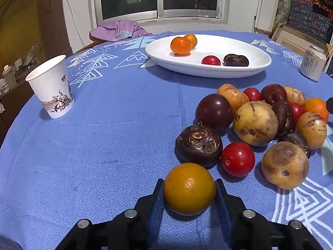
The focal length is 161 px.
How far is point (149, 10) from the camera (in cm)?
100.4
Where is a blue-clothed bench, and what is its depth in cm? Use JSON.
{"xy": [100, 142], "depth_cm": 16.0}
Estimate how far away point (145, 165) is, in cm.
14.4
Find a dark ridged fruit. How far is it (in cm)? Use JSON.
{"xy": [199, 142], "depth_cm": 13.7}
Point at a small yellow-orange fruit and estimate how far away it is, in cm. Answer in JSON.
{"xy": [189, 189], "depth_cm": 9.7}
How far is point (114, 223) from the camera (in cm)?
6.6
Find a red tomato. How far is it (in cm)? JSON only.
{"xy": [237, 158], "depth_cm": 12.4}
